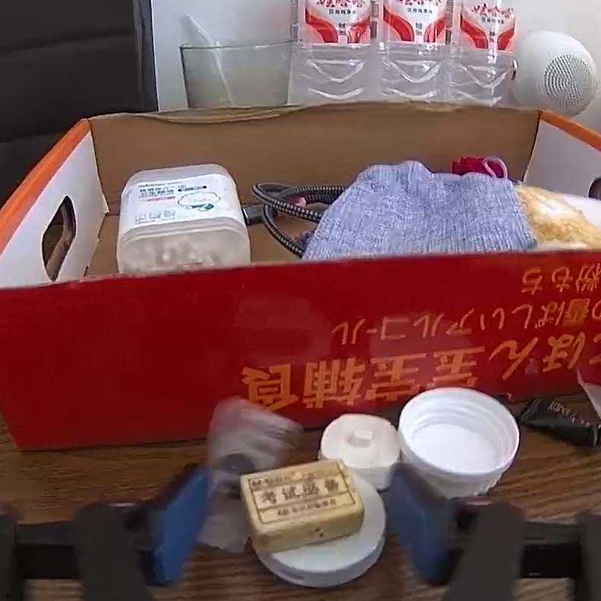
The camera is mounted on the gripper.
need distance the eraser at [293, 505] to the box at [86, 354]
[mm] Answer: I'd say 78 mm.
Before I do anything, I need to know how wide the eraser at [293, 505] is. [mm] Answer: 32 mm or so.
What is the distance between the camera and the eraser at [293, 505] in mm? Answer: The depth is 153 mm.
